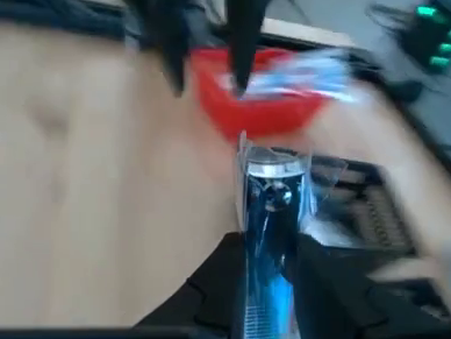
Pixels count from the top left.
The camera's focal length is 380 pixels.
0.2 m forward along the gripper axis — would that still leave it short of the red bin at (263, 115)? yes
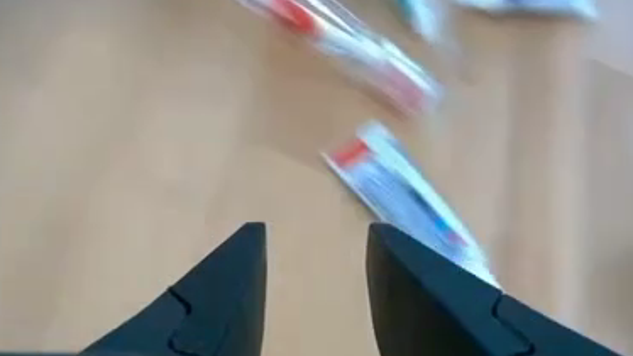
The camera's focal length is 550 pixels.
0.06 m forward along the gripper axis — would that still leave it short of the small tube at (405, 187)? yes
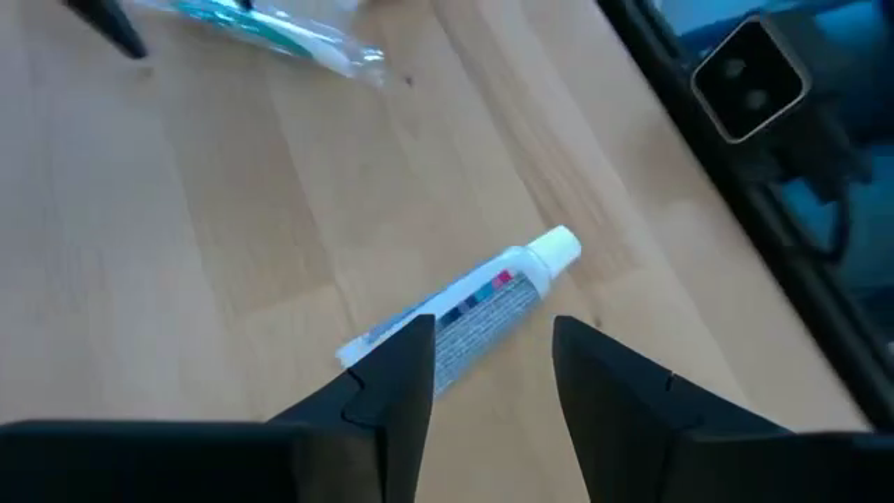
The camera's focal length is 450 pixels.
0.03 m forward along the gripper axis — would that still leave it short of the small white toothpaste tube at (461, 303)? yes
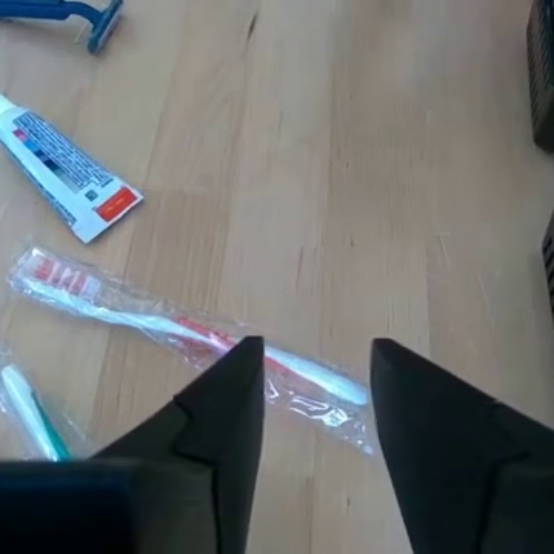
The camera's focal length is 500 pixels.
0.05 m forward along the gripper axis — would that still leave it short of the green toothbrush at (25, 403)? yes
